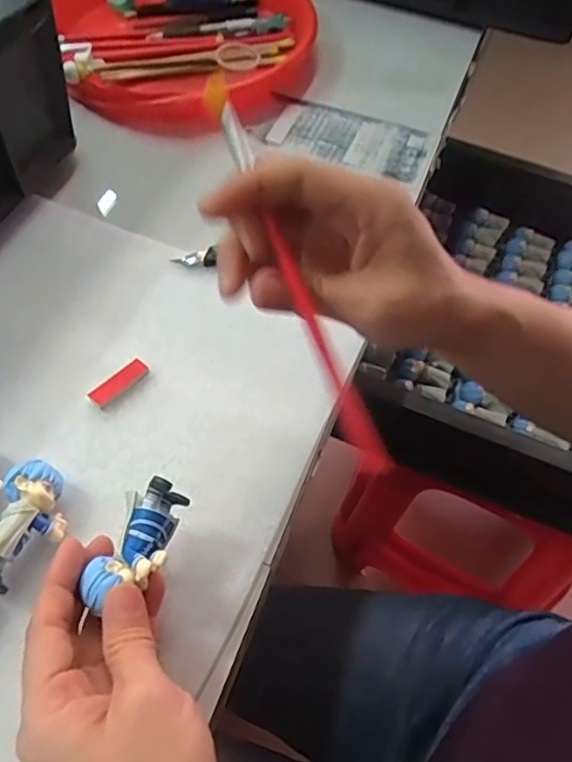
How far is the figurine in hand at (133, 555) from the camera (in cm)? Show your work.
Edges: (171, 483), (92, 615)
Physical span across the view ≈ 6.9 cm
Span in the image = √((171 − 92)² + (615 − 483)²) = 154 px
Focal length ≈ 600 px
Distance = focal length × physical span ÷ span in the image = 600 × 6.9 ÷ 154 = 26.9 cm
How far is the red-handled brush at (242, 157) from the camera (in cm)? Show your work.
Edges: (207, 80), (380, 473)
Physical span across the view ≈ 16.9 cm
Span in the image = √((380 − 207)² + (473 − 80)²) = 429 px
Distance = focal length × physical span ÷ span in the image = 600 × 16.9 ÷ 429 = 23.6 cm
